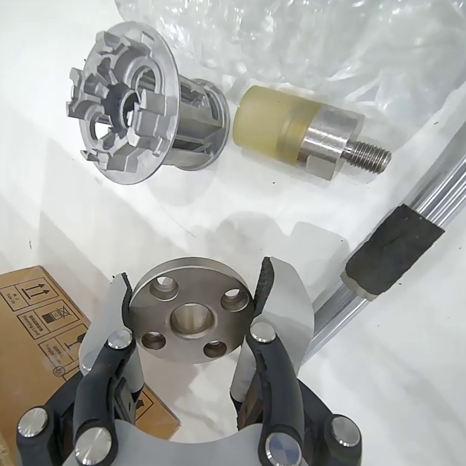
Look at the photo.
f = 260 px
> Regardless of distance from the camera, is the black foam sleeve or the yellowish cylinder bigger?
(a) the black foam sleeve (b) the yellowish cylinder
(b)
> Could you tell me whether the black foam sleeve would fit into a gap 0.8 centimetres wide?
(a) Yes (b) No
(b)
> Could you check which is nearer to the camera, the round metal disc or the cast metal hub?
(a) the cast metal hub (b) the round metal disc
(a)
> Identify the one closer to the camera: the small printed carton or the yellowish cylinder.
(a) the yellowish cylinder (b) the small printed carton
(a)
> i need the depth for the black foam sleeve
(a) 9.3 centimetres (b) 5.1 centimetres
(a)
